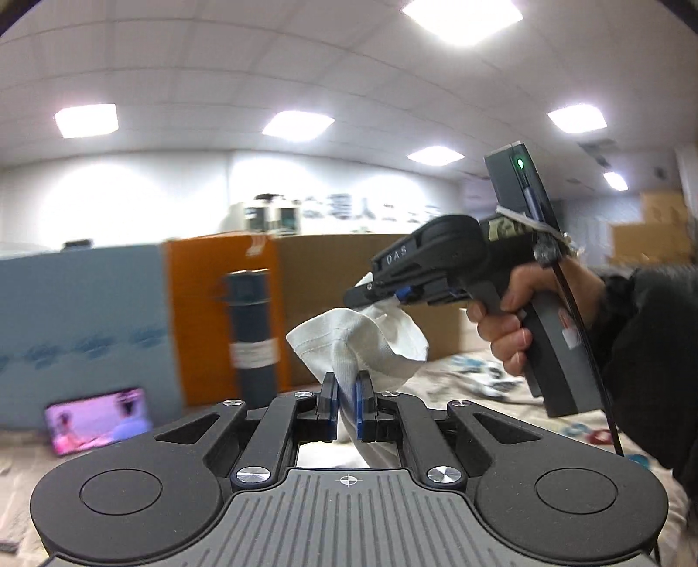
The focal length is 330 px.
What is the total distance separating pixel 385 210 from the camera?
5040mm

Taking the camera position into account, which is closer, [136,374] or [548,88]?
[136,374]

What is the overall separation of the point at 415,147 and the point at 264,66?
268.1 centimetres

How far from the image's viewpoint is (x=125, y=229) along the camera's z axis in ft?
9.986

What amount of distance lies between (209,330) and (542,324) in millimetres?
473

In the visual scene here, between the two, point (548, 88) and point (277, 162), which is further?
point (277, 162)

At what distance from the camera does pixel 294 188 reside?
4216mm

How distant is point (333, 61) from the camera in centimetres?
210.7

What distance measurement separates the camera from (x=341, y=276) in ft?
1.975

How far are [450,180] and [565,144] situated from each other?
262.4 cm

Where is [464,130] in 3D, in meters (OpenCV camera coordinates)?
(1.432, -2.147, 3.531)

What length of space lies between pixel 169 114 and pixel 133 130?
519mm

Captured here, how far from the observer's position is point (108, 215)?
2908mm

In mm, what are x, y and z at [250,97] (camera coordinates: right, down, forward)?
(-956, -1920, 2541)

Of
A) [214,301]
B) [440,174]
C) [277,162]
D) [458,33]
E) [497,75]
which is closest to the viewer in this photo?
[214,301]

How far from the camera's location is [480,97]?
266.3 cm

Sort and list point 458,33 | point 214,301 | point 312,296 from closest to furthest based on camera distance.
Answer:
point 214,301
point 312,296
point 458,33

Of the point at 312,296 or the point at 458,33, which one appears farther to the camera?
the point at 458,33

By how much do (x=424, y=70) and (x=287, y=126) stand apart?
171.7 cm

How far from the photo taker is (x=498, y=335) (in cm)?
20.5

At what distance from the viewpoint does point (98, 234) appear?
285.1cm

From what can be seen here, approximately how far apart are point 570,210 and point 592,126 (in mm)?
2965

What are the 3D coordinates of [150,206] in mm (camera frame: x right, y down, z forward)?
(-2373, -1107, 3208)
